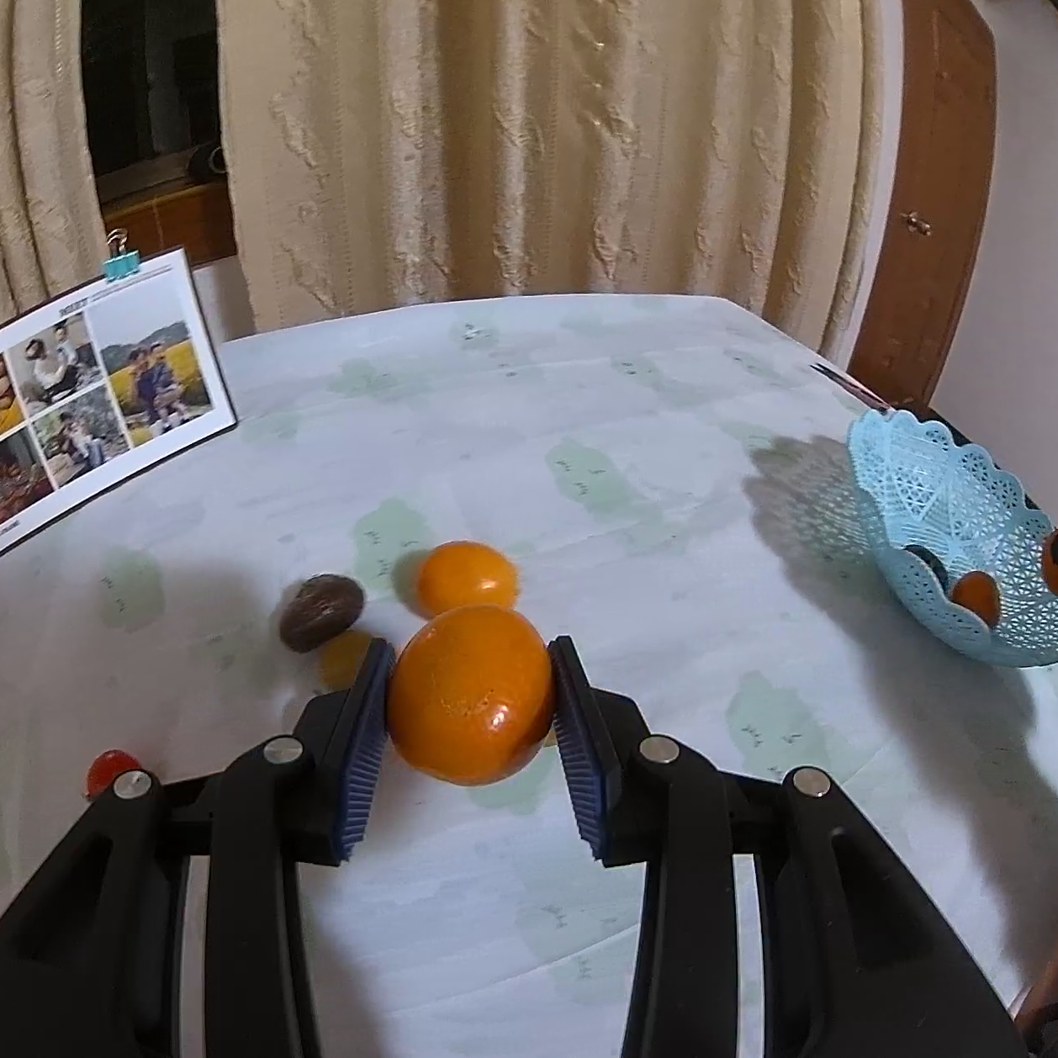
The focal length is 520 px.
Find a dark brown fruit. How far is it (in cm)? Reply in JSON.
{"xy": [329, 604], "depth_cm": 20.0}
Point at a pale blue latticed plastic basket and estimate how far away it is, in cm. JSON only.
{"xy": [907, 483], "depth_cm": 27.5}
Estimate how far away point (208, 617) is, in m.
0.227
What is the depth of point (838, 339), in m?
0.870
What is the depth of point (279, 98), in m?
0.433
